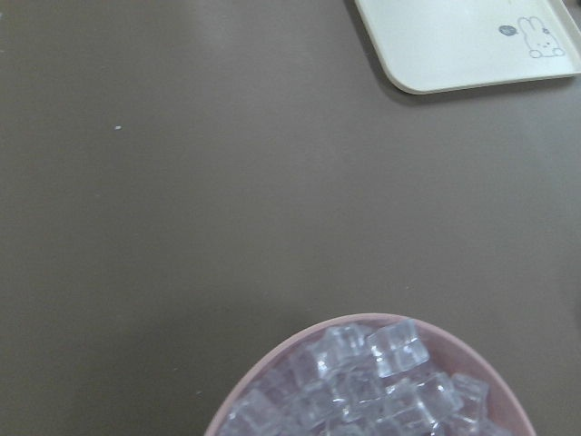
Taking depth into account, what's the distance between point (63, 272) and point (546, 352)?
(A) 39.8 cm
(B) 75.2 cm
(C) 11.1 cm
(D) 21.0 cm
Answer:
A
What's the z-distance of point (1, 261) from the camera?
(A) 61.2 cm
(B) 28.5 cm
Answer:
B
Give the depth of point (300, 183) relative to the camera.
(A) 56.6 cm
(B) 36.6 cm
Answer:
B
